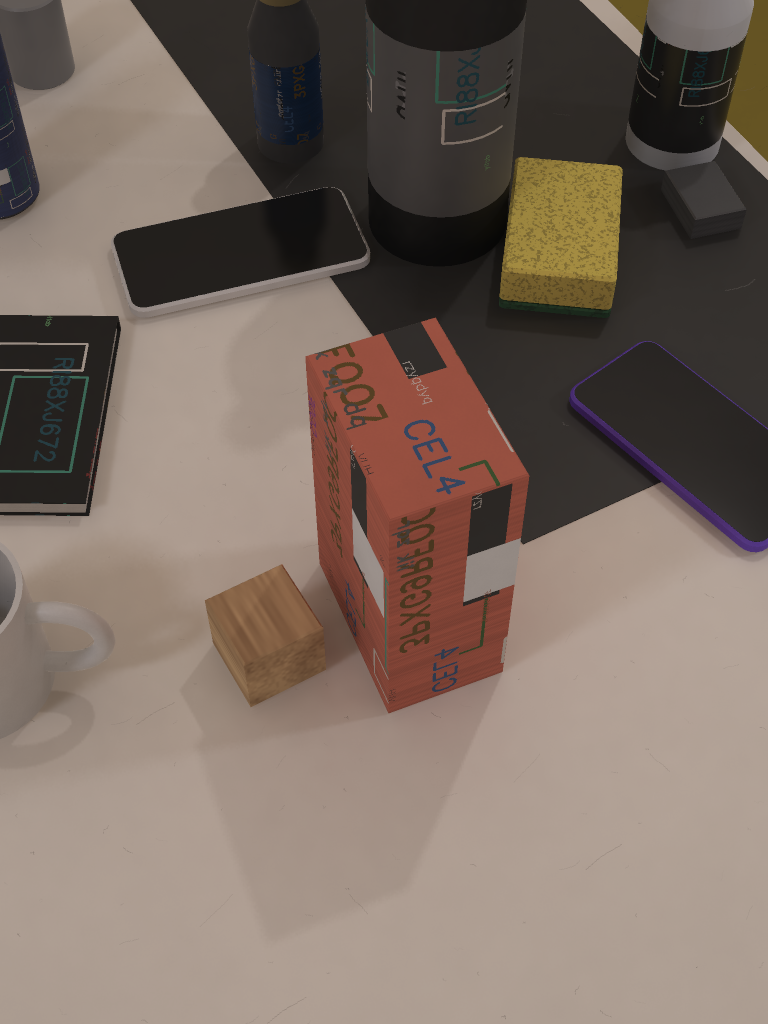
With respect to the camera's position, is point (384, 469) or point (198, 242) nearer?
point (384, 469)

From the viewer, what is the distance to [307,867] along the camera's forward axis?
63.0cm

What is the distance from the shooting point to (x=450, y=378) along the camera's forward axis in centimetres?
59.0

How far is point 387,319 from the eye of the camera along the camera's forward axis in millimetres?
831

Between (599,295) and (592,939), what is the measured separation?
379mm

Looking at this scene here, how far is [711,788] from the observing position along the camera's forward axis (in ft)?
2.141

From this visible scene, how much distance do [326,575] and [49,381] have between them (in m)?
0.205

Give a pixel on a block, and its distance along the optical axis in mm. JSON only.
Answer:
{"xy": [266, 634], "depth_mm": 654}

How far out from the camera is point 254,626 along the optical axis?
0.656 m

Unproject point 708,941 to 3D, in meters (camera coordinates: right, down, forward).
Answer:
(0.143, 0.189, 0.610)

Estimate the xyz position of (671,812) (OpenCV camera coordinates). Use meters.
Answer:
(0.134, 0.140, 0.645)

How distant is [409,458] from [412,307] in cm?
29.1

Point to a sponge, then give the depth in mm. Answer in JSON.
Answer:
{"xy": [562, 238], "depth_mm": 825}

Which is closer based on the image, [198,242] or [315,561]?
[315,561]

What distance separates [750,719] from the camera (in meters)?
0.674

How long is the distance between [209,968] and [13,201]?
50.3 centimetres

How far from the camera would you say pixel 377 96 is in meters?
0.781

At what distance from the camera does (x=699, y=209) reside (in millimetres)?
862

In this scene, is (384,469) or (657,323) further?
(657,323)
